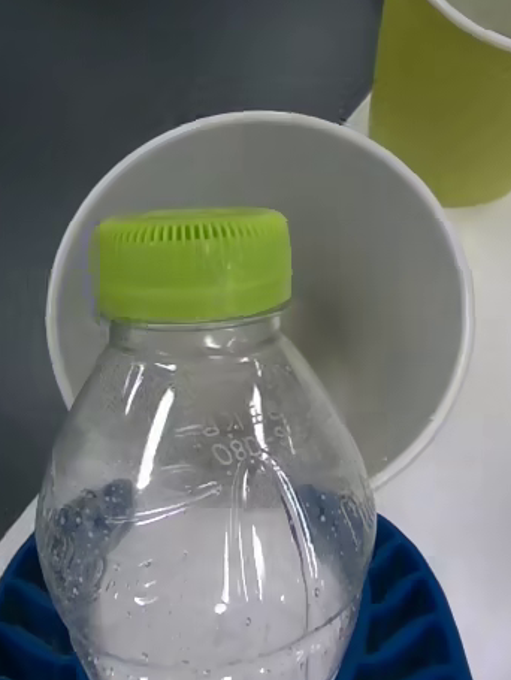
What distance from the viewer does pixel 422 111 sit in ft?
1.394

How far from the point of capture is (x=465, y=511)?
482 millimetres

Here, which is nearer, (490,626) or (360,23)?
(490,626)

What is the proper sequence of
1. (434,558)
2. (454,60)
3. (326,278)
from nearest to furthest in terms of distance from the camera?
1. (454,60)
2. (326,278)
3. (434,558)

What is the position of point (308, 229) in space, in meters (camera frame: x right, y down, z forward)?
(0.035, -0.073, 0.389)

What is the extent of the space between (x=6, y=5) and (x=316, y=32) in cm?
80.2

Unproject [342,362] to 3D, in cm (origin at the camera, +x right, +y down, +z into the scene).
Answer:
(7.1, 1.8, 48.6)

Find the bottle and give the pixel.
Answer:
(203, 495)

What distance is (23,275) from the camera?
129.1 centimetres

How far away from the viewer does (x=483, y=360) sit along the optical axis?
51.0 centimetres

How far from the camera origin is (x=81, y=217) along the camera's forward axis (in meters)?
0.293

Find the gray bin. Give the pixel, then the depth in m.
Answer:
[422,287], 0.324 m

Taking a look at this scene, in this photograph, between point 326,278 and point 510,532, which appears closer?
point 326,278

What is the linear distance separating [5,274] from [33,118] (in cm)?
40.0

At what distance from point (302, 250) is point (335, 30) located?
1.244 metres

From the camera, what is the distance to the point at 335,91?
1.398m

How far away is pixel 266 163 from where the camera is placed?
13.25 inches

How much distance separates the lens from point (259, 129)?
12.25 inches

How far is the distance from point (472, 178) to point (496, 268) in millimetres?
92
